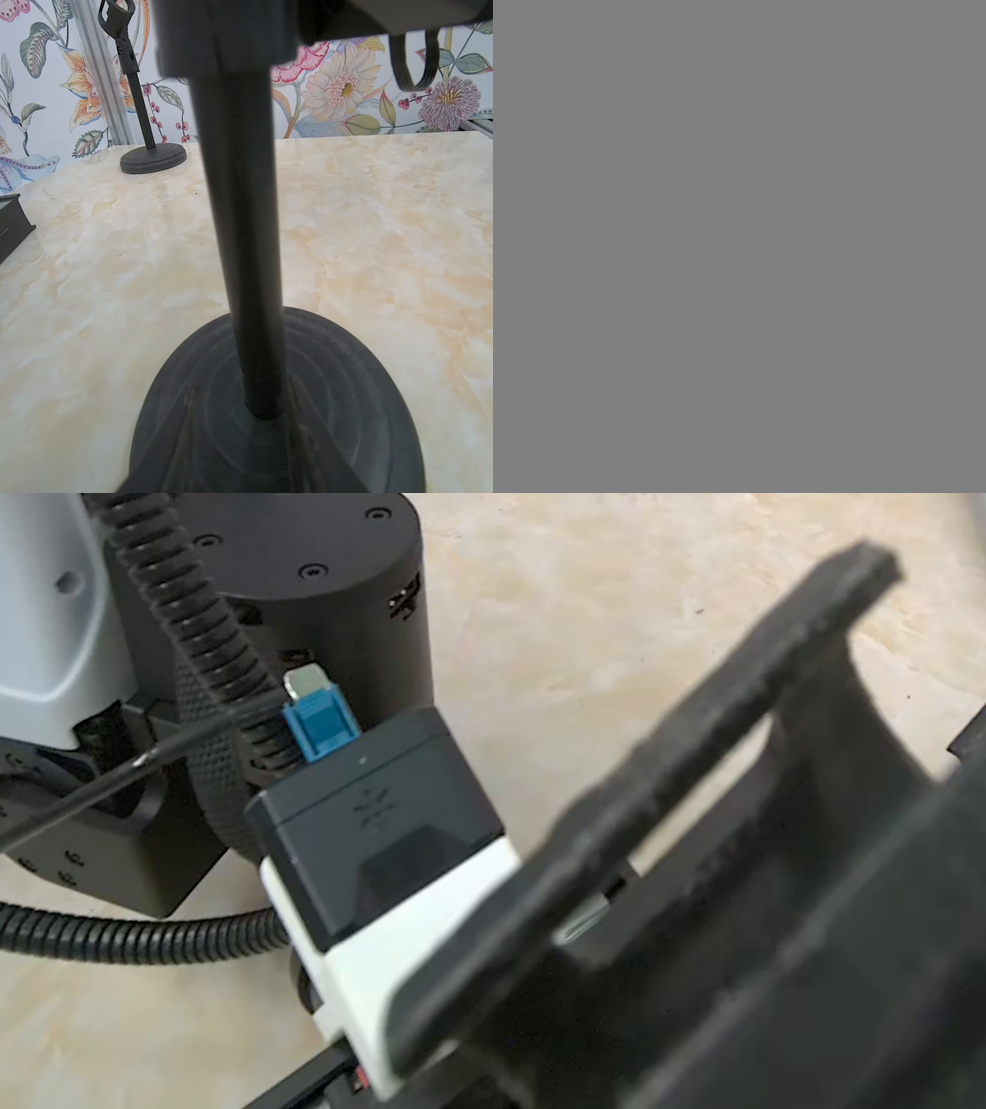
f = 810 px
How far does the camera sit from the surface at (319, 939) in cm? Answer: 13.6 centimeters
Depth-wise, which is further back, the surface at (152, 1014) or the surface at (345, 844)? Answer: the surface at (152, 1014)
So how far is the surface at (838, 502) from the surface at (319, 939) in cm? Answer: 46.4 centimeters
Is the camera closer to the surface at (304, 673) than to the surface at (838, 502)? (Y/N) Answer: Y
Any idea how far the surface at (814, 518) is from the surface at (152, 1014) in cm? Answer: 41.1 centimeters
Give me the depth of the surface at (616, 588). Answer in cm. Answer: 45.1 centimeters
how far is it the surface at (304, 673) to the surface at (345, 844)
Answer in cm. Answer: 5.6 centimeters
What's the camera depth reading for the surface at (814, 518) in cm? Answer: 47.2 centimeters
